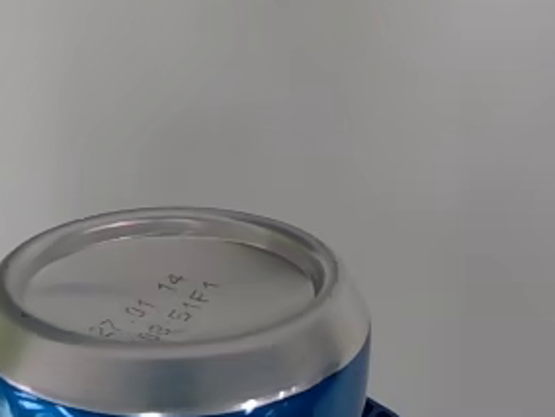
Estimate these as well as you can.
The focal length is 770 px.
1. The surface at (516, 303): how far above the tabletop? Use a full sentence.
Relative to the tabletop, the height of the surface at (516, 303) is 0.0cm.
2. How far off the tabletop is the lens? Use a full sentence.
The camera is 20.9cm above the tabletop.
